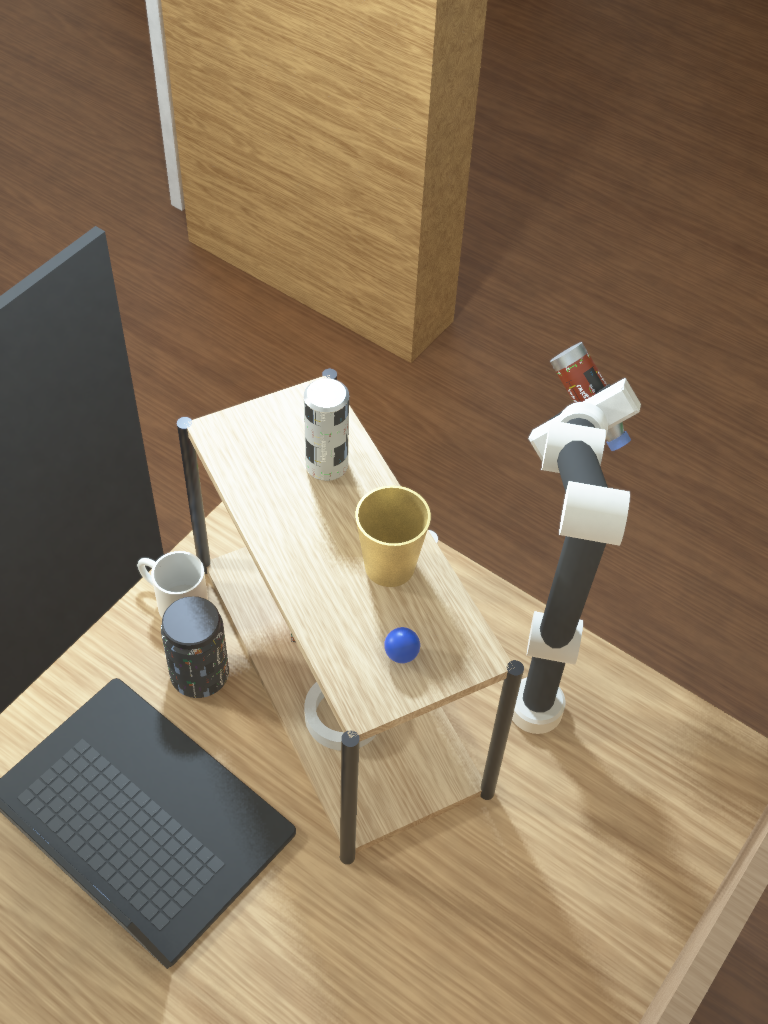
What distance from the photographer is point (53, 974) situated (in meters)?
1.515

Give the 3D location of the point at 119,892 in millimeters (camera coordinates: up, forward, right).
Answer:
(-468, 1564, -325)

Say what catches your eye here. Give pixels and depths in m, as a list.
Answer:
- can (326, 429): 1.483 m
- laptop (143, 819): 1.622 m

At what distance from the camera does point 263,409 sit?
1632 millimetres

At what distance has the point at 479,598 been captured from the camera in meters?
1.858

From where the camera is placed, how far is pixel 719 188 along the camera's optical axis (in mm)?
3424

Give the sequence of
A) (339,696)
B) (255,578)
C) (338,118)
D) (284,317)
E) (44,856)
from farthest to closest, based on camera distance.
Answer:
(284,317) > (338,118) > (255,578) > (44,856) > (339,696)

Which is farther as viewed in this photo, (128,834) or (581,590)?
(128,834)

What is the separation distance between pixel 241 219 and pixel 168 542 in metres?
0.851

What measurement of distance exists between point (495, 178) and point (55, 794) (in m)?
2.297

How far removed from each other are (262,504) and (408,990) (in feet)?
1.989

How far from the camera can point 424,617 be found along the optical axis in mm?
1449

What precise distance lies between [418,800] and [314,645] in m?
0.339

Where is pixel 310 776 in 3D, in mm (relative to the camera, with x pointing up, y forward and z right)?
(-345, 1661, -96)

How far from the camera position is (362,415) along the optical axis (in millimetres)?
2892

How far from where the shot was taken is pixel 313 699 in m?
1.703

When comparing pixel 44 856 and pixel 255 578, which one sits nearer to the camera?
pixel 44 856

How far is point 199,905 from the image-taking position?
1559 mm
